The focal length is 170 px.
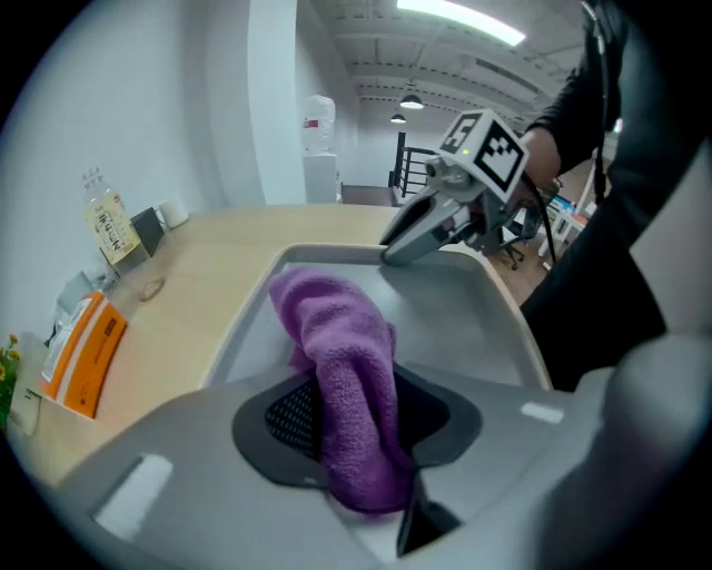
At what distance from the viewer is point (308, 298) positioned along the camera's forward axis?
0.107m

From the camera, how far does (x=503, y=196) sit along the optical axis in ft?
0.388

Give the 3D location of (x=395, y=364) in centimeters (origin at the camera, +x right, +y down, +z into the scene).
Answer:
(2.4, 5.0, 9.4)

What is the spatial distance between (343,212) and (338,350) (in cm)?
35.4

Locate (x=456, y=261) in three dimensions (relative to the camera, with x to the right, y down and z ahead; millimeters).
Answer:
(138, -29, 210)

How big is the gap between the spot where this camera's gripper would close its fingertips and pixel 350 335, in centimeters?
3.2

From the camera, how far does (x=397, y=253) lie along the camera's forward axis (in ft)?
0.613

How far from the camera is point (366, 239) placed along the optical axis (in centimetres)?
28.5

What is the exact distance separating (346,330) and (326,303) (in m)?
0.020

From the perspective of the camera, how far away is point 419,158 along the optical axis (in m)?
2.640

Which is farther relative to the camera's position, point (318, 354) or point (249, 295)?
point (249, 295)

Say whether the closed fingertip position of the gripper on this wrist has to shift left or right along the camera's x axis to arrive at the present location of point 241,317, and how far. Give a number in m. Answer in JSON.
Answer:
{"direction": "left", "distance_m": 0.109}

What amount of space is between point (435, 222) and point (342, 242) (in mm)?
161

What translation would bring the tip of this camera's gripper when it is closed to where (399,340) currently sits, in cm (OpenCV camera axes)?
(2.9, -0.4, 2.6)

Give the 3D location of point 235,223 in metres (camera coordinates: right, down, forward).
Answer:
(-0.299, -0.145, 0.348)

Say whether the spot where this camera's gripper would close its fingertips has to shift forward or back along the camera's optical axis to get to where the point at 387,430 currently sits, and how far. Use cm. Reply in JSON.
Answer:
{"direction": "back", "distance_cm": 3.5}

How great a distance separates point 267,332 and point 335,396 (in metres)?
0.090

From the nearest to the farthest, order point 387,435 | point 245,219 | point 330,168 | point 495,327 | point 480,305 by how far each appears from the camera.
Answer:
1. point 387,435
2. point 495,327
3. point 480,305
4. point 245,219
5. point 330,168

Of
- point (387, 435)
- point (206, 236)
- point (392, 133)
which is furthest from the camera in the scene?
point (392, 133)

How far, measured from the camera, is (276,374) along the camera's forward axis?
0.078 meters

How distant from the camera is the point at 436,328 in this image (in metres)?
0.143

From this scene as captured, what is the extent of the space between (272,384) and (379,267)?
166mm

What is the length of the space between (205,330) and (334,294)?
16.5 cm

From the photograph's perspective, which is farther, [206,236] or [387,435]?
[206,236]

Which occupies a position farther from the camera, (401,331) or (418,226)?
(418,226)

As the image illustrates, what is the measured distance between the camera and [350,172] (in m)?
3.718

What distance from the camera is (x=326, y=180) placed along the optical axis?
127.2cm
